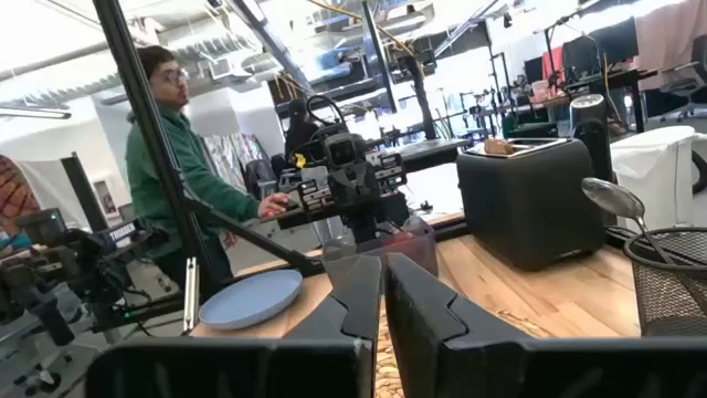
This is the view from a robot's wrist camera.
Q1. What's farther from the viewpoint: the toast slice at (497, 145) or the dark spoon at (613, 201)?
A1. the toast slice

Q2. Work out how far the spot at (487, 302) is from the camera's viewpoint. [centimetres]
A2. 49.0 centimeters

Q3. which one is more distant the spot at (399, 286) or the spot at (158, 174)
A3. the spot at (158, 174)

Q4. Guess how far the spot at (529, 373) is from the lens. [centimetres]
A4. 4.1 centimeters

Q5. Give an estimate of the distance between the dark spoon at (613, 201) and the spot at (399, 286). [centimetres]
A5. 40.0 centimeters

Q6. What depth does the camera see the spot at (434, 380) at? [centimetres]
A6. 7.0 centimeters

Q7. How far into the scene is the spot at (474, 173), counting from the camera? [centimetres]
A7. 61.9 centimeters

Q8. Is the spot at (194, 312) less than 40 centimeters from the camera? Yes or no?
A8. no

